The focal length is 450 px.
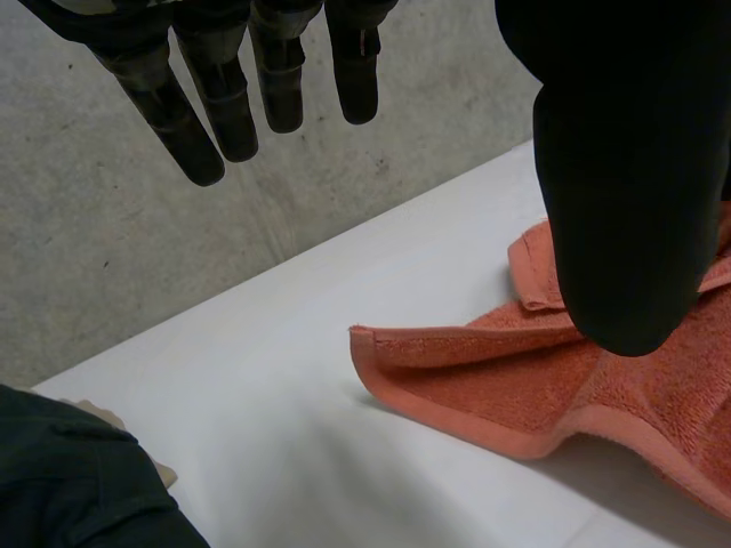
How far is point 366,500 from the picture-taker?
302mm

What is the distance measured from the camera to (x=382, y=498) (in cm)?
30.0

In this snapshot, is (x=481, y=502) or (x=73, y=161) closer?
(x=481, y=502)

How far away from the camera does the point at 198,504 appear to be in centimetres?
33.3

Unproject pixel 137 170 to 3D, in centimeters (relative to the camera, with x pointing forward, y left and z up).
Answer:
(55.6, 28.6, 13.4)

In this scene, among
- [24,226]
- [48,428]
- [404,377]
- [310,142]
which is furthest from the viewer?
[310,142]

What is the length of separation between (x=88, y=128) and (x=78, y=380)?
30.1 centimetres

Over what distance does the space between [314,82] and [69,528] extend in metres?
0.586

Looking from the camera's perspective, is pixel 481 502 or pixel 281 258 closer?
pixel 481 502

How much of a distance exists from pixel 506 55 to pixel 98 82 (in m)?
0.648

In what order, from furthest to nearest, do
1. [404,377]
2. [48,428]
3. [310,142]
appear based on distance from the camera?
[310,142] → [404,377] → [48,428]

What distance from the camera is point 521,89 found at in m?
0.827

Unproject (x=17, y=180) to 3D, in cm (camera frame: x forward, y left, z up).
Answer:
(50.1, 39.4, 10.9)

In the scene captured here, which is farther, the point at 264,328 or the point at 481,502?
the point at 264,328

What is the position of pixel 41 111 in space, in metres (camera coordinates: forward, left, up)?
(0.498, 0.364, 0.187)

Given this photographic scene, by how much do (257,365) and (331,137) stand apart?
0.369 metres

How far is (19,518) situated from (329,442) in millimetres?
199

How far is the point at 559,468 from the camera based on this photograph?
11.16 inches

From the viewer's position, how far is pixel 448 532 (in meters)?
0.267

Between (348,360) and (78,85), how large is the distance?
440 mm

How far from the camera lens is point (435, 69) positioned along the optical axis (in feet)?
2.396

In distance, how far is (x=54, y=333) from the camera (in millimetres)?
551

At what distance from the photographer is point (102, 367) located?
1.790 ft
